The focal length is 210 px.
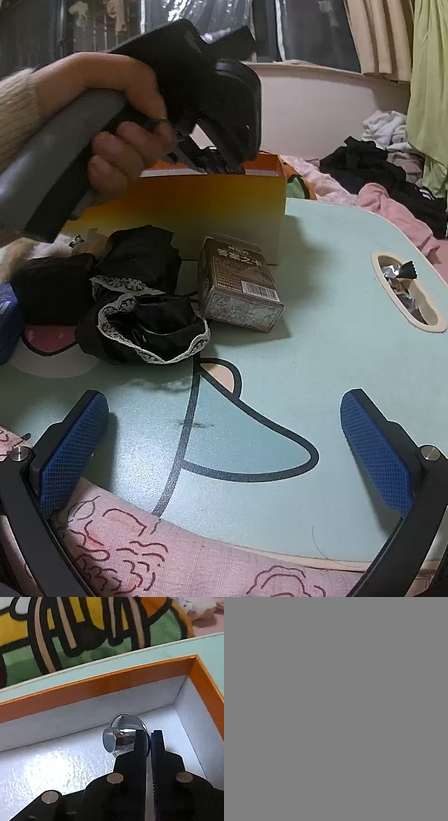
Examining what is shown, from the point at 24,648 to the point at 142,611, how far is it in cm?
12.1

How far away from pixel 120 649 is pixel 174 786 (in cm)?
15.2

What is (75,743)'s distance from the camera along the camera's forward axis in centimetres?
16.4

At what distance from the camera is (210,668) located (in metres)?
0.186

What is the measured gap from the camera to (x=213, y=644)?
19.9 cm

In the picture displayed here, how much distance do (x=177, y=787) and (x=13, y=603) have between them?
0.205m

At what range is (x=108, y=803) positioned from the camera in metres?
0.072

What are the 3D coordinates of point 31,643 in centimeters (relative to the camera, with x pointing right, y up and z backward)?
(-7.6, 5.8, -17.6)

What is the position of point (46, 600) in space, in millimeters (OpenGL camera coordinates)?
(-66, 99, -171)

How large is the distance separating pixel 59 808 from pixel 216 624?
55.7cm

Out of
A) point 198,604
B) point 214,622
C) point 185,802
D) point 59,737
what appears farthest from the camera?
point 214,622

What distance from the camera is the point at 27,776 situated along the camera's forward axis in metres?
0.154

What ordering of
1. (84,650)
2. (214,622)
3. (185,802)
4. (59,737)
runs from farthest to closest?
1. (214,622)
2. (84,650)
3. (59,737)
4. (185,802)

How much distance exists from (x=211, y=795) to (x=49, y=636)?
0.176 m

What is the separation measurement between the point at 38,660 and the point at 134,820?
16.2 centimetres

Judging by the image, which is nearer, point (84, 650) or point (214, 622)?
point (84, 650)

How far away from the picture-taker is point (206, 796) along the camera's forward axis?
0.215ft

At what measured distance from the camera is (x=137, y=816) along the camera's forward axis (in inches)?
2.75

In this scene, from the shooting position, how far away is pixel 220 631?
45.8 centimetres

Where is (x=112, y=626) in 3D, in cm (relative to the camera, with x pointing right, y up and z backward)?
(-0.1, 7.9, -18.9)

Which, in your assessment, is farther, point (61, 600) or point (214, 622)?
point (214, 622)

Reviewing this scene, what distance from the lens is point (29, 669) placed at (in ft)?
0.610

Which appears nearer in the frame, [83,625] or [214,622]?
[83,625]
